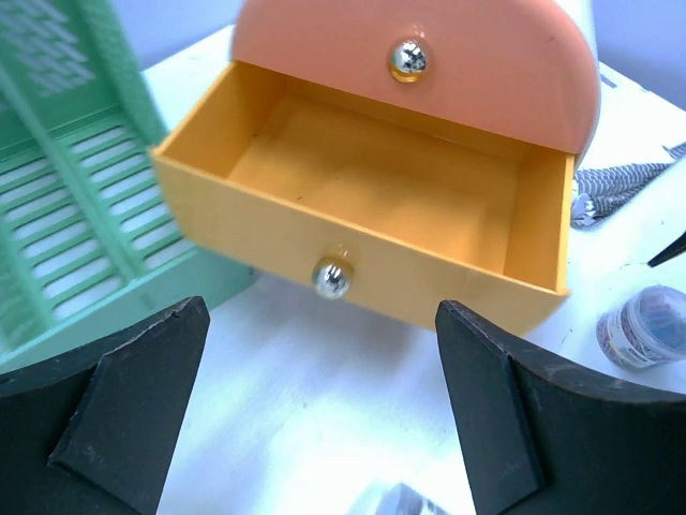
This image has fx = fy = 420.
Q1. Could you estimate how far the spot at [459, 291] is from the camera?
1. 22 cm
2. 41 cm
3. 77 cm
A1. 1

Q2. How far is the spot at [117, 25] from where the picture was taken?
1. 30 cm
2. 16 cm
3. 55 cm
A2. 1

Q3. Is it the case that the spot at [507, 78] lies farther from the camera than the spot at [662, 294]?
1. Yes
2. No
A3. 2

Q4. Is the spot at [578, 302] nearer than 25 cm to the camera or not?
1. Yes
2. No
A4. 2

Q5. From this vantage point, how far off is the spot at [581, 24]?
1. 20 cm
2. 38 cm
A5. 1

